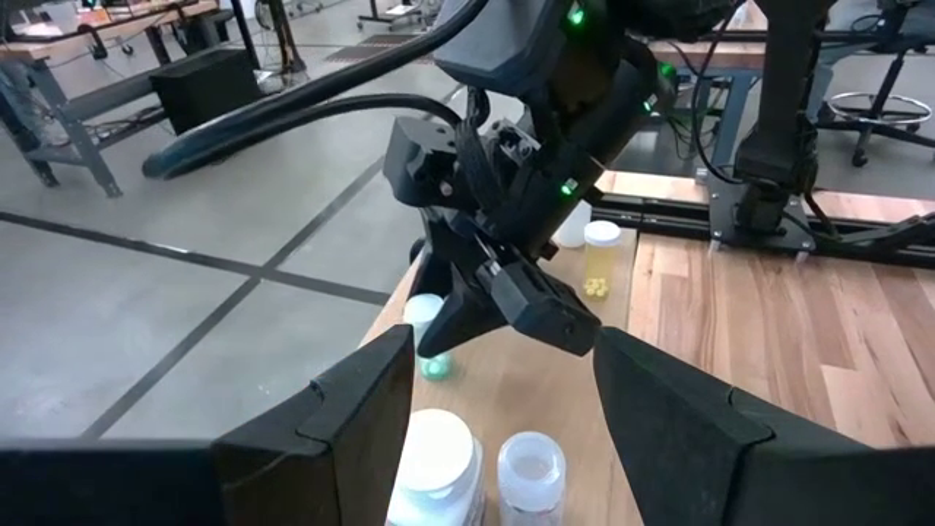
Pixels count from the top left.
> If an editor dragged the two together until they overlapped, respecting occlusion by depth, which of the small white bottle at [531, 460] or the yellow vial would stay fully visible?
the small white bottle
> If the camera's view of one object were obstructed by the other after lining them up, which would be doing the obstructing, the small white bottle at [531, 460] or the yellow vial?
the small white bottle
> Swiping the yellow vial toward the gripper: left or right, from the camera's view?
left
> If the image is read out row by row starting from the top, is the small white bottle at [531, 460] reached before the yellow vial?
no
